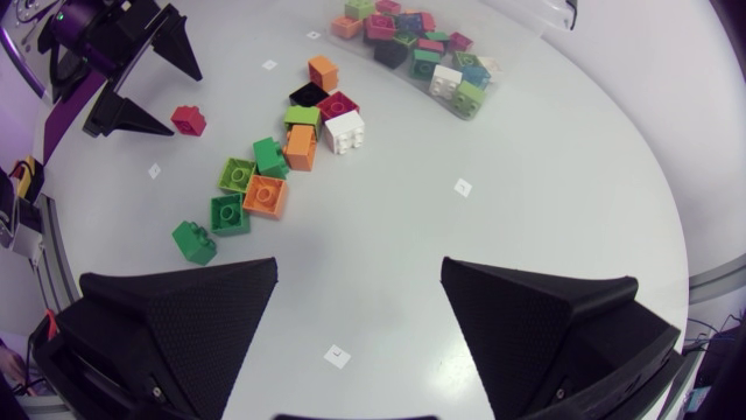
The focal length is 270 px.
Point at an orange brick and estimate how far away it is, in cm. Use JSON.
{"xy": [298, 151], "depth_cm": 22.2}
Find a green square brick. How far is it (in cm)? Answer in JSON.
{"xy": [239, 168], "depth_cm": 22.4}
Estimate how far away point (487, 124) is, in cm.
28.5
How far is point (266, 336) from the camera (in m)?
0.19
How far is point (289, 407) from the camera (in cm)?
16.9
